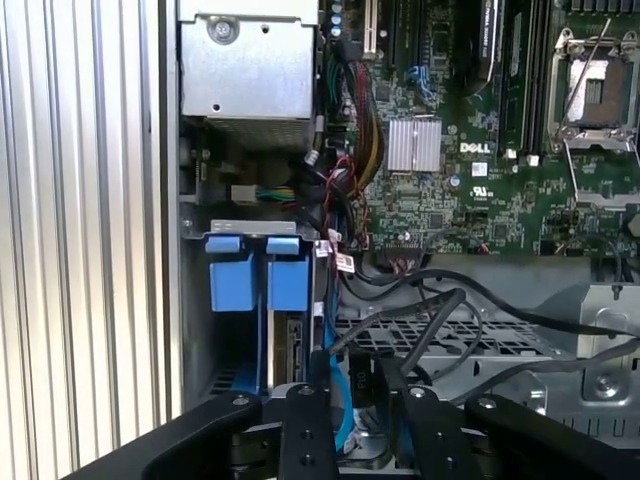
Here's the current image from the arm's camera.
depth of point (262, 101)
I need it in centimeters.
18.9 centimeters.
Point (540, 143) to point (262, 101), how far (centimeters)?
25.6 centimeters.
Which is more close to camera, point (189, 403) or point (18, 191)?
Point (189, 403).
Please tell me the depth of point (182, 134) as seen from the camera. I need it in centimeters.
20.0 centimeters.
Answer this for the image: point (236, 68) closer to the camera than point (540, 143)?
Yes.
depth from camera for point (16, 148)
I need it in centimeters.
34.1 centimeters.
